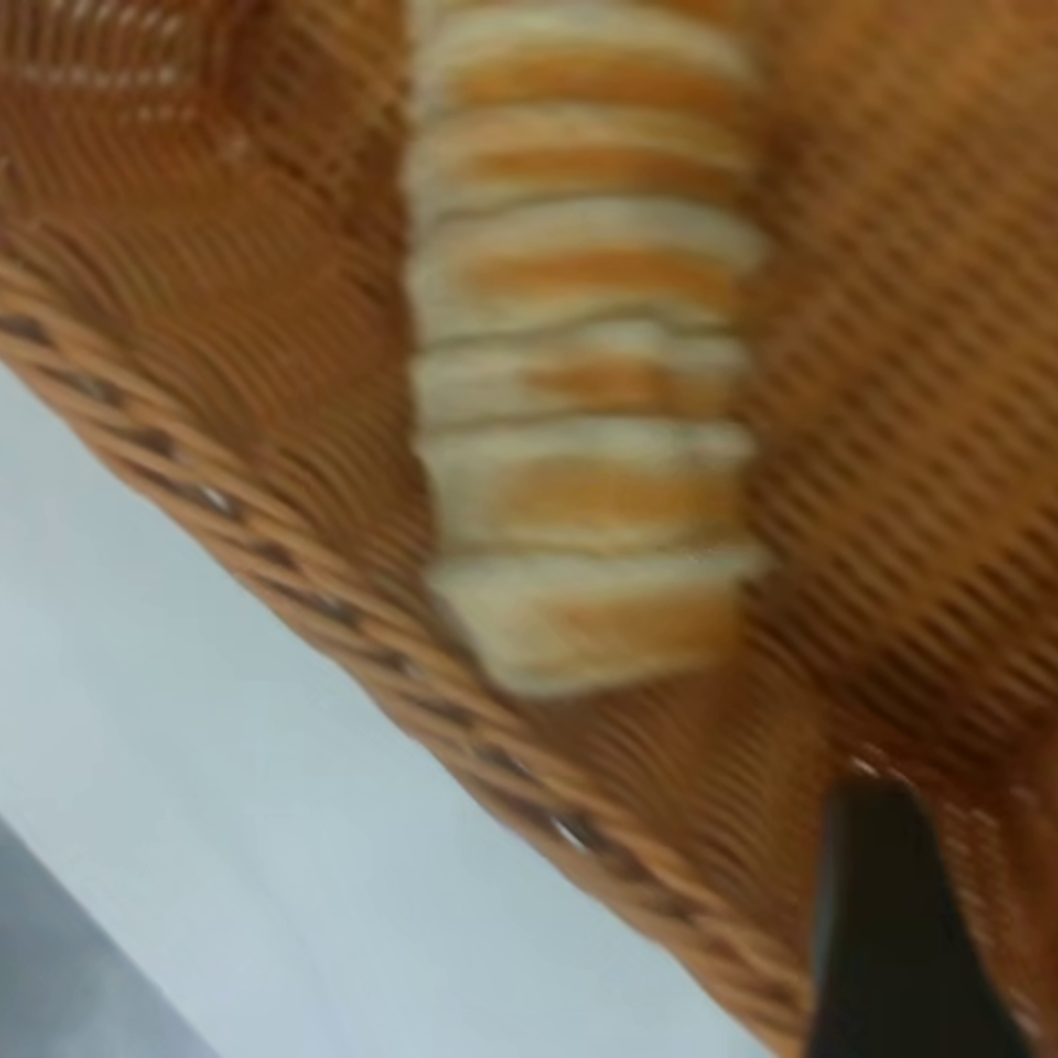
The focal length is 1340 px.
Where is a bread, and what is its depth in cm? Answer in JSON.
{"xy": [589, 252], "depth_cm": 21.5}
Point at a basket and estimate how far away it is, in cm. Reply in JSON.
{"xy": [1019, 408], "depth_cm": 27.6}
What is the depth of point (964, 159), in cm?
26.6
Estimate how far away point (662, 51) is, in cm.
22.2
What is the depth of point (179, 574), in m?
0.311
